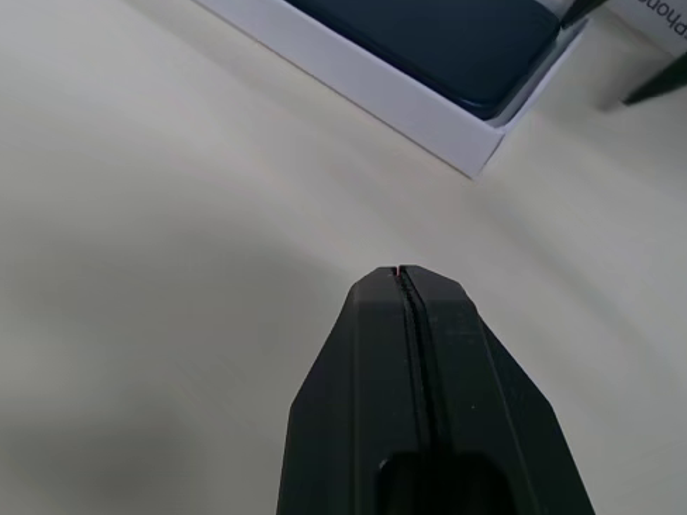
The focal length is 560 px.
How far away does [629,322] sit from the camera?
0.17 meters

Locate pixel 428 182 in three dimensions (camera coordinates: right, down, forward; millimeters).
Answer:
(28, -24, 178)

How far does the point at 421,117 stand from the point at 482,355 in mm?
123

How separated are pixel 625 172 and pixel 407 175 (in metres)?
0.09

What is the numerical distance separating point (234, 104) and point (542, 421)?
144mm

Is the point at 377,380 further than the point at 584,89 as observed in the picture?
No

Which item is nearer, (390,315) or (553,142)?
(390,315)

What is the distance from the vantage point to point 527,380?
0.07 m

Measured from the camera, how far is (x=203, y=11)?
19.5 centimetres

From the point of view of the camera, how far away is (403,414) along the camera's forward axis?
6.1cm

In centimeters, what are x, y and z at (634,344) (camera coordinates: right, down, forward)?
(8.5, 2.5, 16.2)

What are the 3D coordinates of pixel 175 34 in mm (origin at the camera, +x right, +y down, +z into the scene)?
(-58, -77, 186)

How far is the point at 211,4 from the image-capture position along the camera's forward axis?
0.635ft

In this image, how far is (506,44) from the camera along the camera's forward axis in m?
0.19

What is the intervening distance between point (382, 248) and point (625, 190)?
9.8cm

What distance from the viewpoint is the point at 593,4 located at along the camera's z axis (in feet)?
0.66

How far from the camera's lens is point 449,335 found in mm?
71

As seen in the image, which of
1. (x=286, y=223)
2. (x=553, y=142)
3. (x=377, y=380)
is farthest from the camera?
(x=553, y=142)

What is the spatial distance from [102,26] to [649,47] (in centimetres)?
23.4

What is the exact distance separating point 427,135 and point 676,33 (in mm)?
149

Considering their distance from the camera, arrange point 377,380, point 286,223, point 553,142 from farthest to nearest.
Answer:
point 553,142
point 286,223
point 377,380

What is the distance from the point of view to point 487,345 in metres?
0.07

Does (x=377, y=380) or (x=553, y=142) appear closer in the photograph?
(x=377, y=380)
